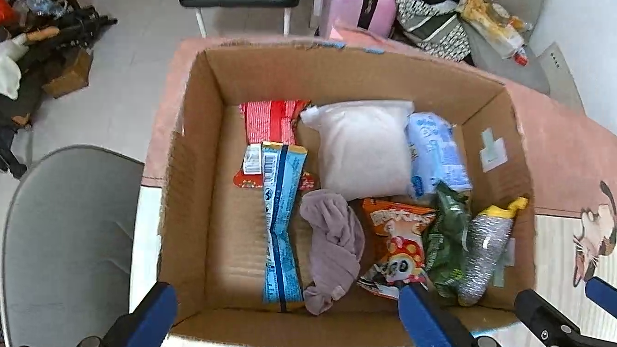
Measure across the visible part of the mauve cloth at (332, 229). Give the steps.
Physical size ≈ 10.6 cm
Opposite edges: (330, 190), (336, 301)
Apparent size = √((336 - 330)² + (301 - 190)²) = 111 px
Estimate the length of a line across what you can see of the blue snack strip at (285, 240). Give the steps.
Physical size ≈ 15.9 cm
Opposite edges: (282, 143), (287, 303)
Apparent size = √((287 - 282)² + (303 - 143)²) = 160 px
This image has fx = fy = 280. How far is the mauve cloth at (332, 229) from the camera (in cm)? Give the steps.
Depth = focal length · physical size / apparent size = 280 · 10.6 / 111 = 26.7 cm
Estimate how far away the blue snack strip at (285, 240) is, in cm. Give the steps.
Depth = focal length · physical size / apparent size = 280 · 15.9 / 160 = 27.8 cm
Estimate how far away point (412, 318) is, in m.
0.10
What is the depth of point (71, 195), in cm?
25.8
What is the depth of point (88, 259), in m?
0.28
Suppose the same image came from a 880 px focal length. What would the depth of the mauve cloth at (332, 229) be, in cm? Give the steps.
Depth = focal length · physical size / apparent size = 880 · 10.6 / 111 = 84.0 cm
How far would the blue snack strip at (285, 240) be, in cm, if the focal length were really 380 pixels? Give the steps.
Depth = focal length · physical size / apparent size = 380 · 15.9 / 160 = 37.8 cm
